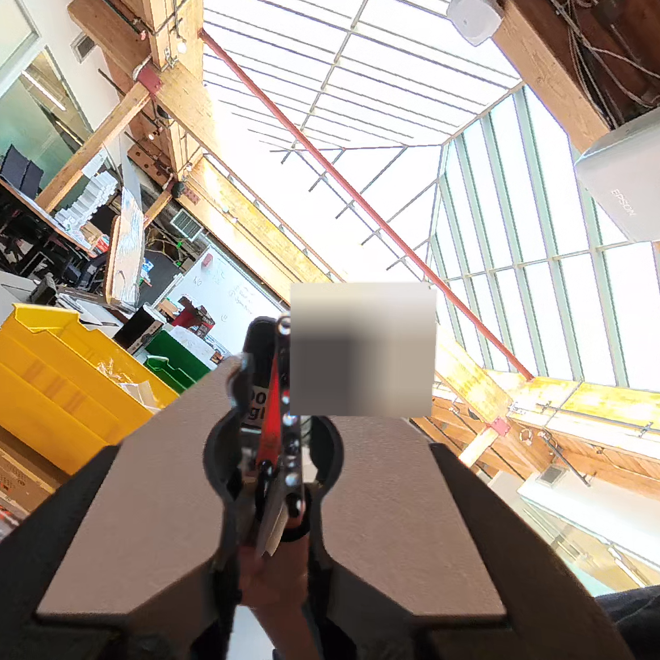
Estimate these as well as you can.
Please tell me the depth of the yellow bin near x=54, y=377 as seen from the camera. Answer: Approx. 39.8 cm
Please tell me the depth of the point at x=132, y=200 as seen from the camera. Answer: Approx. 134.0 cm
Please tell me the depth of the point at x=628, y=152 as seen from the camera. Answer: Approx. 217.1 cm
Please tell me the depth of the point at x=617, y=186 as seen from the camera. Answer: Approx. 233.0 cm
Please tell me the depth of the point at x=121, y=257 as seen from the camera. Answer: Approx. 124.7 cm
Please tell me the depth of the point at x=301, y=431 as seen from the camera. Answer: Approx. 15.7 cm
